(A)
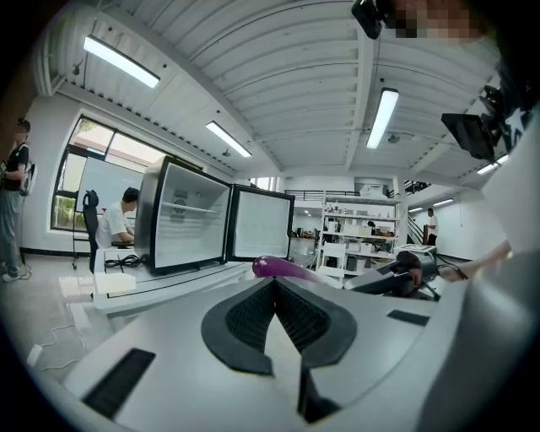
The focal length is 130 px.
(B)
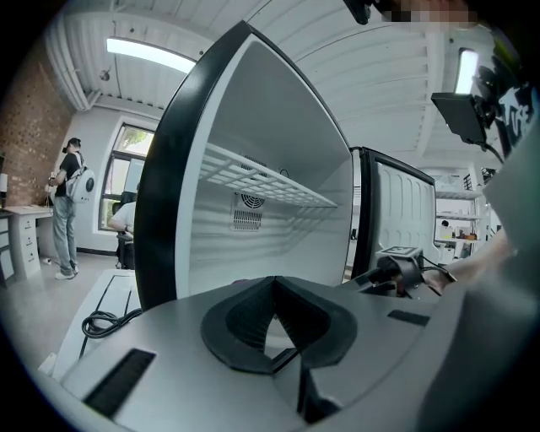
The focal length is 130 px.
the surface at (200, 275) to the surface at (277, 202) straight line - 29.6 cm
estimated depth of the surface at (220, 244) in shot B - 28.9 cm
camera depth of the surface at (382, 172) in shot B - 29.9 cm
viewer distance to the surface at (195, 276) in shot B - 24.2 cm
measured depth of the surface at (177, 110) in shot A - 167.2 cm
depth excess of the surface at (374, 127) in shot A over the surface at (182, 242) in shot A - 64.8 cm
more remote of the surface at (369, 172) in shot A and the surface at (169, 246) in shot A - the surface at (369, 172) in shot A
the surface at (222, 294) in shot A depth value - 7.4 cm
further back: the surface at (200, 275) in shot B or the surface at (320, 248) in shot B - the surface at (320, 248) in shot B
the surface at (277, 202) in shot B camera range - 40.8 cm
